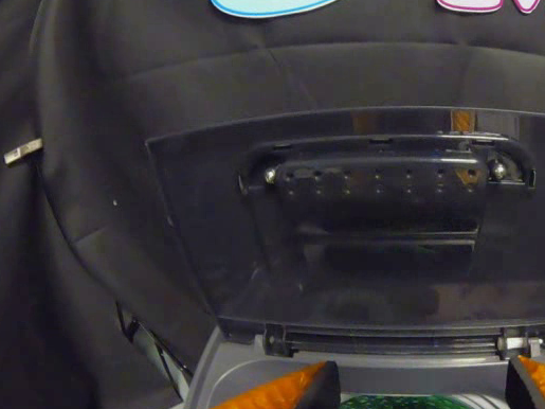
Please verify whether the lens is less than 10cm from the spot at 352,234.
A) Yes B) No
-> B
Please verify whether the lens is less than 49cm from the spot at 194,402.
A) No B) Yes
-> B
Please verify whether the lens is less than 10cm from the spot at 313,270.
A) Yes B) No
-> B
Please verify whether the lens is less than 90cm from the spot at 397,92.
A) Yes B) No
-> A
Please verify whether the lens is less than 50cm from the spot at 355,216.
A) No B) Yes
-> B
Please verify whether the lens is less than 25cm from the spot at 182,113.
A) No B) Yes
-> A
